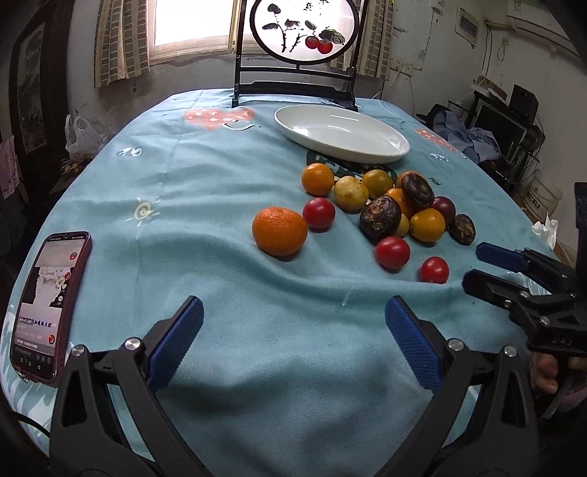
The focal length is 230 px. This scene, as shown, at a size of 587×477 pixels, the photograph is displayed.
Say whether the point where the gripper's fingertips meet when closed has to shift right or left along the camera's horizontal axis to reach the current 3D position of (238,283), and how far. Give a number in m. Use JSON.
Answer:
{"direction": "left", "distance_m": 0.041}

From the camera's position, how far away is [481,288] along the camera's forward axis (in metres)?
0.110

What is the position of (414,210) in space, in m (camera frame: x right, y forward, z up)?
(0.129, 0.217, 0.024)

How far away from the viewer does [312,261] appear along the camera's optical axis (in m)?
0.189

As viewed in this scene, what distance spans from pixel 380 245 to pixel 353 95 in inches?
23.11

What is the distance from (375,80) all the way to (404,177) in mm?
1267

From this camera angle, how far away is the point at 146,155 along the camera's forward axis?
0.925 ft

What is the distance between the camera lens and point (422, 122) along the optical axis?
1.221 metres

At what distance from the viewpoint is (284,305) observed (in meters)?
0.154

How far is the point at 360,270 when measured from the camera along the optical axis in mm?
186

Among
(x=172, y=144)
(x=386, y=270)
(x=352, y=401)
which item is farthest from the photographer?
(x=172, y=144)

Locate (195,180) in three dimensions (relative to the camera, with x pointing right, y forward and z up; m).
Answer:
(-0.120, 0.253, 0.064)

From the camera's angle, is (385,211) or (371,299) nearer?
(371,299)

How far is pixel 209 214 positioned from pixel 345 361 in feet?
0.586

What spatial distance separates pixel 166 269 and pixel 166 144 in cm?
25.6

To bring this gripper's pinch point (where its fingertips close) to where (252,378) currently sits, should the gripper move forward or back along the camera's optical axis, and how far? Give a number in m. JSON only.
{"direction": "back", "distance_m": 0.028}

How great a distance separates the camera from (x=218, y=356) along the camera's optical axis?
0.385 feet

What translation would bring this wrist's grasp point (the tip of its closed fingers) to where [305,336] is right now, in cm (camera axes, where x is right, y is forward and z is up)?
(0.8, 0.7, -3.4)

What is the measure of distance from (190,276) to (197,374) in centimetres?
7.9

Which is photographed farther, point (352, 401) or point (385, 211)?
point (385, 211)

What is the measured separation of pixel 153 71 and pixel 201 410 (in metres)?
1.419

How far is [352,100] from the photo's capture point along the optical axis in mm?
582

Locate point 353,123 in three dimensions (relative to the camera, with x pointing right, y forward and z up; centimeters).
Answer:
(13.6, 45.6, 24.6)

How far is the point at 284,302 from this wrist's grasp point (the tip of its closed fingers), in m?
0.030

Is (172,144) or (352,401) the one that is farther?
(172,144)

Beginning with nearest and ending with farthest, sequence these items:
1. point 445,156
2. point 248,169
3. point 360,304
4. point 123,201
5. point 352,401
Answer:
point 352,401 < point 360,304 < point 123,201 < point 248,169 < point 445,156

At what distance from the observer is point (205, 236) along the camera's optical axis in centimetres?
17.7
